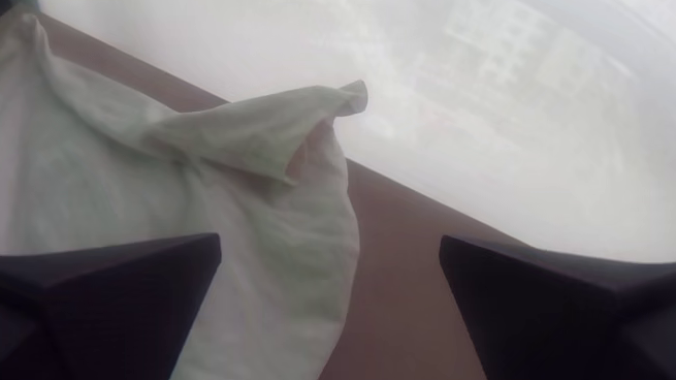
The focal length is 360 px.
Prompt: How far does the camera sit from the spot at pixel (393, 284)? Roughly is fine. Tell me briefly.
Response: It's 27 cm away.

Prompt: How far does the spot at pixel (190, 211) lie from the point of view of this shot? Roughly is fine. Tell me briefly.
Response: Maybe 27 cm.

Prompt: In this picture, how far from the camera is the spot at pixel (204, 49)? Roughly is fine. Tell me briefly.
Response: Approximately 47 cm.

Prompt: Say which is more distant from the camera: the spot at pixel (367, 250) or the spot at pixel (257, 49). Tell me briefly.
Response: The spot at pixel (257, 49) is further.

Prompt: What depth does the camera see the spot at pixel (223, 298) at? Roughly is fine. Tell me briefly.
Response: The depth is 24 cm.

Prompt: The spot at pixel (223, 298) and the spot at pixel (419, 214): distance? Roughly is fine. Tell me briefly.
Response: They're about 18 cm apart.

